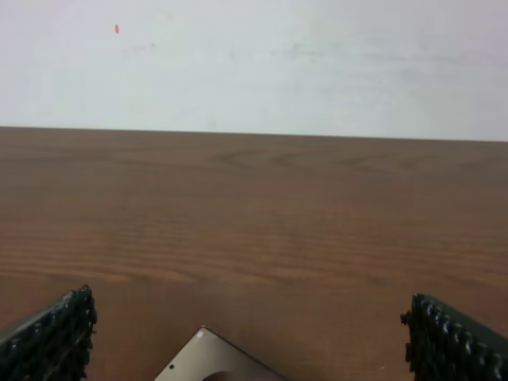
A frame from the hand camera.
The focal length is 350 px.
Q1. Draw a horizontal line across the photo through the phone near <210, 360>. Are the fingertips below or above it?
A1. above

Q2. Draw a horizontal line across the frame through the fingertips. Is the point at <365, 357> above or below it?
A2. below

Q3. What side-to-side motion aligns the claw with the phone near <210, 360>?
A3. 3.5 cm left

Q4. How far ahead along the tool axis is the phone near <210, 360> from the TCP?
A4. approx. 9.6 cm

